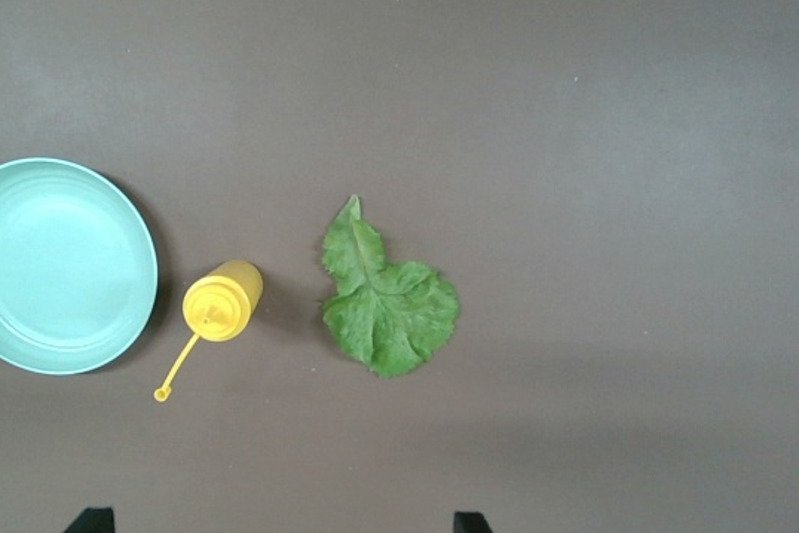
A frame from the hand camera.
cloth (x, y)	not in the image
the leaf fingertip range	385 mm
